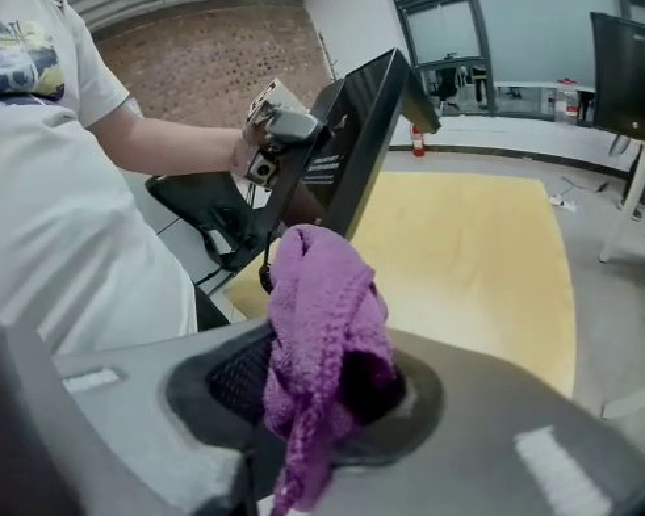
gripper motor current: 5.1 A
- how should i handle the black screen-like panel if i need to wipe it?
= steady it and wipe gently
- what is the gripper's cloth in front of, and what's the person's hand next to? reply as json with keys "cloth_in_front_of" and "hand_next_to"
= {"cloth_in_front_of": "light wooden table", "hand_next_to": "black monitor-like panel"}
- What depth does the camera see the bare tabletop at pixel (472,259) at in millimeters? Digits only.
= 283
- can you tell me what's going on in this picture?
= a gripper holds a purple cloth near a light wood table while a person in a white t-shirt holds a device by a tilted black panel in an office-like room.
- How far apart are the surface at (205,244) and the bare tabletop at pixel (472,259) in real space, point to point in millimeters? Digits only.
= 1121
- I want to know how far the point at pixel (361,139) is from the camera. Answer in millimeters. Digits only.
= 129
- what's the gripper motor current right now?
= 5.1 A
